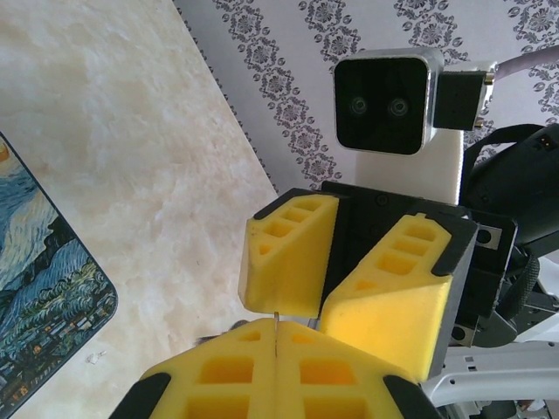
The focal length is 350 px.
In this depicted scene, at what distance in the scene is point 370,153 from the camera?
0.546 feet

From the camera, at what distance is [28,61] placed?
0.974ft

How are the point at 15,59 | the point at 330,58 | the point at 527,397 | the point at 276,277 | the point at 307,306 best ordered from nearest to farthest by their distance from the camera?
the point at 276,277, the point at 307,306, the point at 15,59, the point at 527,397, the point at 330,58

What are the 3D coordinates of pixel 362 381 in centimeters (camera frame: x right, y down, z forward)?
(1.6, 3.1, 6.2)

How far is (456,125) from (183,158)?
354 mm

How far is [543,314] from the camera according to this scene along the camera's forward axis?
0.244 metres

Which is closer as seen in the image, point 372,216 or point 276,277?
point 276,277

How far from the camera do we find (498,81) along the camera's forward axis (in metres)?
0.539

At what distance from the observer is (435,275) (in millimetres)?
101

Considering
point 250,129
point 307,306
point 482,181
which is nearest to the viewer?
point 307,306

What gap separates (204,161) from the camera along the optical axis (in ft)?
1.567

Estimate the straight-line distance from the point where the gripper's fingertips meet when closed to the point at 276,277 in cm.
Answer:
3.0

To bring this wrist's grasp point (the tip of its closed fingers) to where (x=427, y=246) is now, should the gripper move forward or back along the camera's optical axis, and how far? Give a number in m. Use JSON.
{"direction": "forward", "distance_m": 0.021}

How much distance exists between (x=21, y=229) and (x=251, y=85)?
55.8 cm

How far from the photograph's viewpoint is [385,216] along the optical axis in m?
0.160

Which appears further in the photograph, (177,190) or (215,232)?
(215,232)

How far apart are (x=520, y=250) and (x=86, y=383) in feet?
0.997

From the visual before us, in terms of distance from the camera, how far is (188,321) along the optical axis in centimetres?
34.4

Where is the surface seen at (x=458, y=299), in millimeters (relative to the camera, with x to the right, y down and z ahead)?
(64, 30, 118)

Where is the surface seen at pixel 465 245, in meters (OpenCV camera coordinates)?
(0.064, 0.011, 0.114)

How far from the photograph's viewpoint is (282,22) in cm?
60.6

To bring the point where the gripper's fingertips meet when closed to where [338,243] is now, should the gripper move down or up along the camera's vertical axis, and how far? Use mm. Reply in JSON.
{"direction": "up", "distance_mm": 20}

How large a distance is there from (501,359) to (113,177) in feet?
1.492

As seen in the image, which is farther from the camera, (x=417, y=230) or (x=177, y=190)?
(x=177, y=190)

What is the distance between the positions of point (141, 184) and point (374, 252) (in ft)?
0.993

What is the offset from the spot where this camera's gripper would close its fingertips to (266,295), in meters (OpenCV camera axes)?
(-0.003, -0.006, 0.025)

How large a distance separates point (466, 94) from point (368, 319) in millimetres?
100
